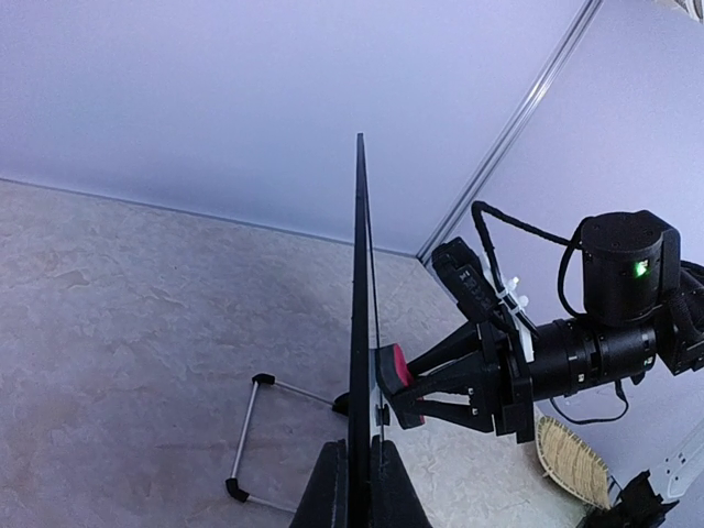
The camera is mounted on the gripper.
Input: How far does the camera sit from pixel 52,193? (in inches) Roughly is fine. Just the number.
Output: 18
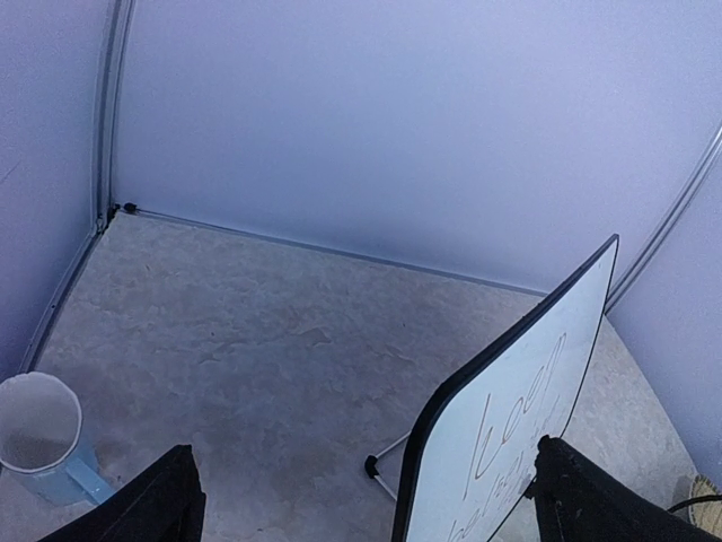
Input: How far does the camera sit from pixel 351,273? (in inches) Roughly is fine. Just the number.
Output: 26
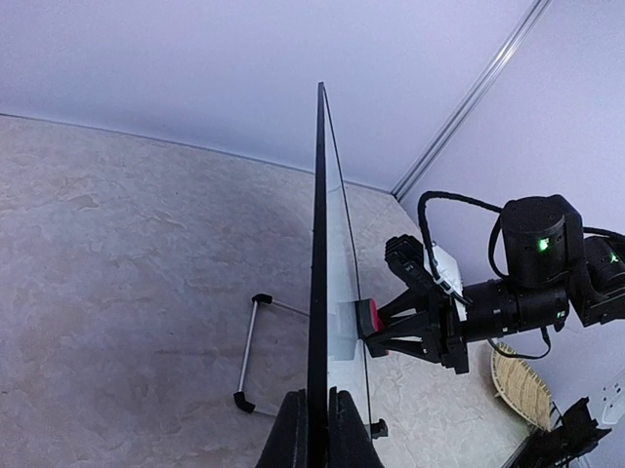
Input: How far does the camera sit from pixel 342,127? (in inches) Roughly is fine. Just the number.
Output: 30
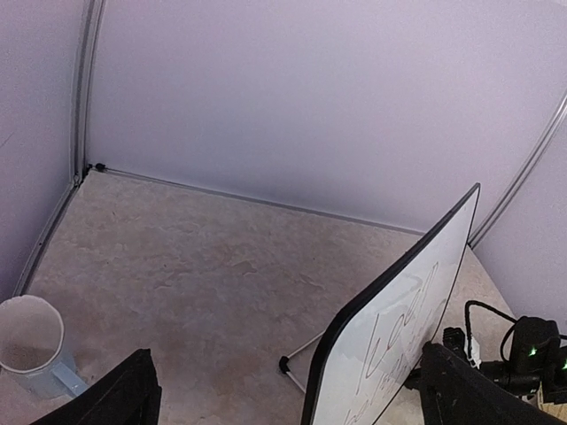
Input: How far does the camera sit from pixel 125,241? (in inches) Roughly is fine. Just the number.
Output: 18
